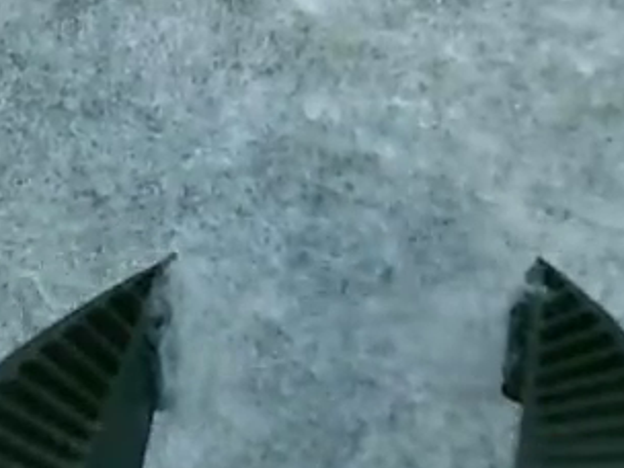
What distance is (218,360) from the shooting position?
0.145 m

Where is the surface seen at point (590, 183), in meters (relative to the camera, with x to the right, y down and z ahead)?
(0.037, -0.007, 0.129)

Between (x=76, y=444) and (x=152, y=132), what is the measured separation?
0.061m

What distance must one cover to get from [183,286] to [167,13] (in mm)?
44

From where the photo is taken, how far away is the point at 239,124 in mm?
142

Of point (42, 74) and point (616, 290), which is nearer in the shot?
point (616, 290)

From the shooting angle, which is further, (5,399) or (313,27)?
(313,27)

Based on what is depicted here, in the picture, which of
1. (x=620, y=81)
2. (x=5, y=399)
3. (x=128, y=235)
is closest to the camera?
(x=5, y=399)

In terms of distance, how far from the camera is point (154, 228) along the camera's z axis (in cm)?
14.7

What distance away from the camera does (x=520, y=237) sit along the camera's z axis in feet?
0.433

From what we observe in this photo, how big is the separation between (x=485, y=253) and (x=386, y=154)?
0.76 inches

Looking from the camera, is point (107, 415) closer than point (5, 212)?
Yes

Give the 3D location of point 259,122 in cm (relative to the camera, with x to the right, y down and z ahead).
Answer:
(-0.8, -1.7, 14.1)

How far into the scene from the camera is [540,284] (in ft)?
0.420

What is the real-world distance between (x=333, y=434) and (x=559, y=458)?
49 millimetres

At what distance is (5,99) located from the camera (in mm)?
154

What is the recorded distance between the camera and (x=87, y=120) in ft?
0.491

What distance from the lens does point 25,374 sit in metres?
0.106

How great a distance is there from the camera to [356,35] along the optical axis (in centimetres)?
13.6

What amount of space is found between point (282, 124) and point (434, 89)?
0.076 ft

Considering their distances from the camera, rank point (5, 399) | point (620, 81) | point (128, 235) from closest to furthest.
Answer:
point (5, 399), point (620, 81), point (128, 235)

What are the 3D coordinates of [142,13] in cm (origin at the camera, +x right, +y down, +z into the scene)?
(-2.7, -3.6, 14.6)
